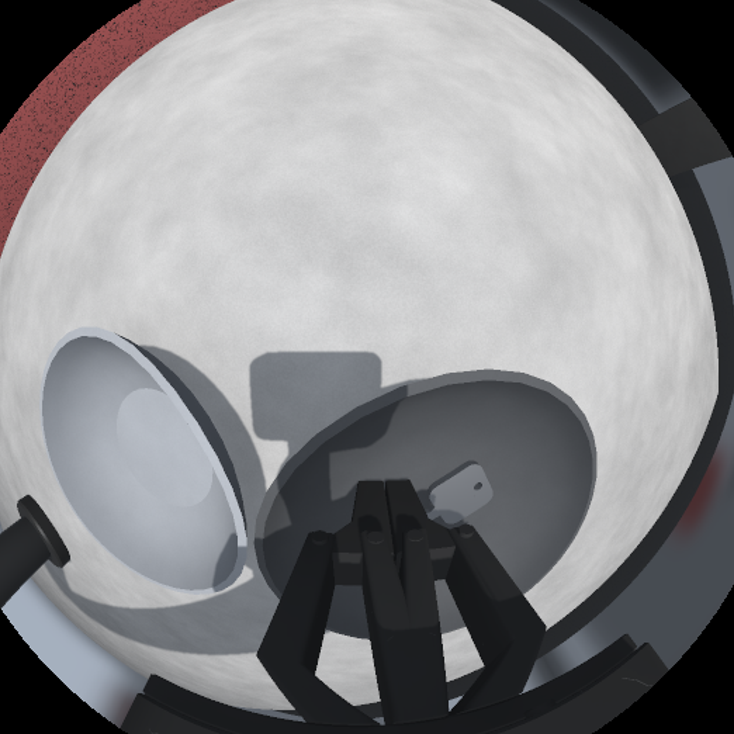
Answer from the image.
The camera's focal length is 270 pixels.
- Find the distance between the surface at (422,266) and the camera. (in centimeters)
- 9.3 centimeters
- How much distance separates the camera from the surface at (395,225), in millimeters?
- 90 millimeters
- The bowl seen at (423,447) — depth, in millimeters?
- 98 millimeters
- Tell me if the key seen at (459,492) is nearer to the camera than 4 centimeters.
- No
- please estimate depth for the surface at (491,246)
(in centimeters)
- 9.3 centimeters
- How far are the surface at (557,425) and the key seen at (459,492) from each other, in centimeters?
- 4.8 centimeters
